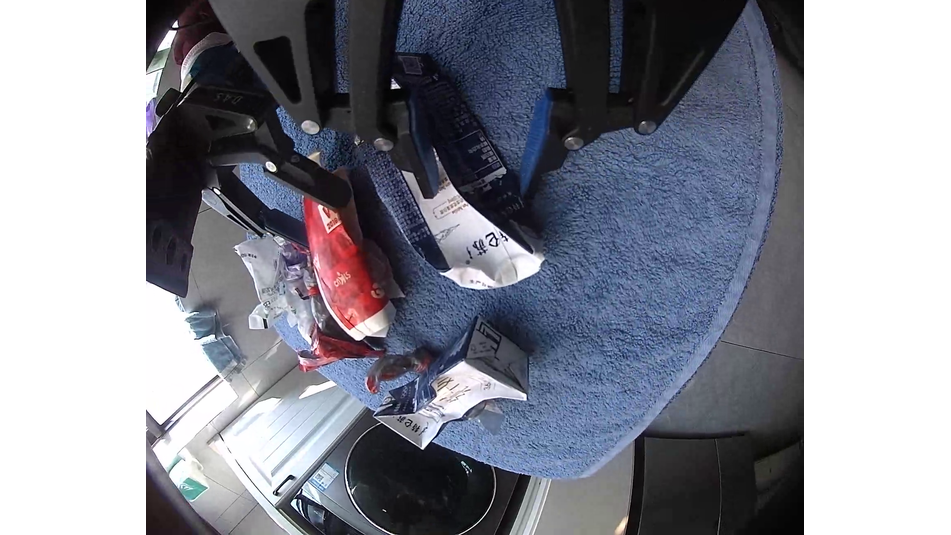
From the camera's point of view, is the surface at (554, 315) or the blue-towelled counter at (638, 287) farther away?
surface at (554, 315)
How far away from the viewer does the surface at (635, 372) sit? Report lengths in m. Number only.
0.139
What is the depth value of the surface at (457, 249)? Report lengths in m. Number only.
0.129
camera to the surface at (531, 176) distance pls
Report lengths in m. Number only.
0.103
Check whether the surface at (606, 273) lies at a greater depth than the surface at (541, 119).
Yep
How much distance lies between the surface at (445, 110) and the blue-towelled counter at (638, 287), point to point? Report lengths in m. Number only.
0.145
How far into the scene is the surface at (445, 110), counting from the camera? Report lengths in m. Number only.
0.119
